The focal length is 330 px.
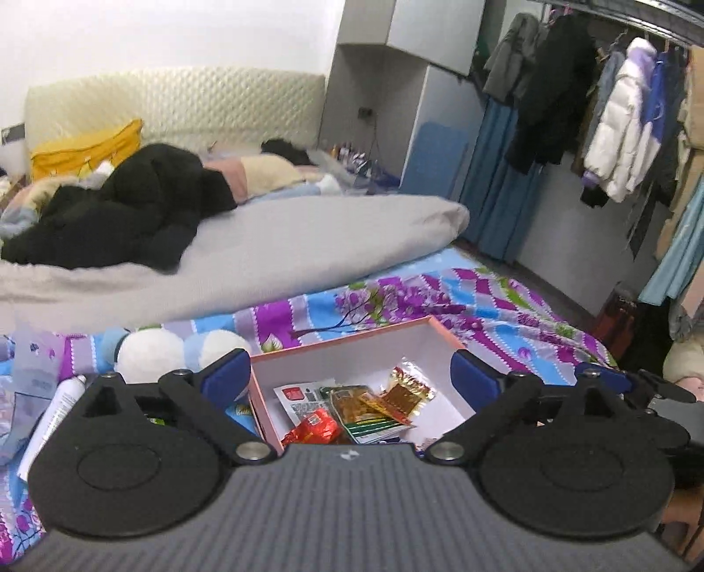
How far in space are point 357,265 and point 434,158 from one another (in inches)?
51.53

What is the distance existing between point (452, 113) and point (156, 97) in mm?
1833

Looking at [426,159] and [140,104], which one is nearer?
[140,104]

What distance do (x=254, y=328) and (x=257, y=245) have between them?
270mm

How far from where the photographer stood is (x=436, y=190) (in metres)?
1.87

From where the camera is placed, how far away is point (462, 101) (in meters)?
1.95

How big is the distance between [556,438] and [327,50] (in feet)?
7.43

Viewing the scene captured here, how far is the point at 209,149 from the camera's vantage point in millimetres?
1537

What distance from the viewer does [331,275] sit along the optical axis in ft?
2.49

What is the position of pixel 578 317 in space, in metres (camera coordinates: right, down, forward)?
(1.569, 0.292, 1.884)

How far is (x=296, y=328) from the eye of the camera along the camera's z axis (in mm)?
645

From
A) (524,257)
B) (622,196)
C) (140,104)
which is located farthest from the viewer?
(524,257)

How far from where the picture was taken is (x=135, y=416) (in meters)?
0.06

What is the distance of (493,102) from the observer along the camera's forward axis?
6.764 ft

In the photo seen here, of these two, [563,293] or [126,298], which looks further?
[563,293]

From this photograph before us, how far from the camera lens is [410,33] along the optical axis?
1436 millimetres

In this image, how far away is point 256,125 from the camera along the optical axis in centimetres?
171.0

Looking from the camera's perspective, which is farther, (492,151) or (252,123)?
(492,151)

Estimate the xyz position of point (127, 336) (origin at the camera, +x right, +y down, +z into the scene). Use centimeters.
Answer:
(-35.4, 9.7, 42.6)

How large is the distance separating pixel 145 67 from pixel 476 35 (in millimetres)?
2026

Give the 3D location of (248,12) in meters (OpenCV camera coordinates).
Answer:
(-0.591, -1.492, 1.356)

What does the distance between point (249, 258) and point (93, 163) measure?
1.15 m

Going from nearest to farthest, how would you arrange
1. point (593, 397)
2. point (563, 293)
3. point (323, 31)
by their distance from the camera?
point (593, 397), point (323, 31), point (563, 293)
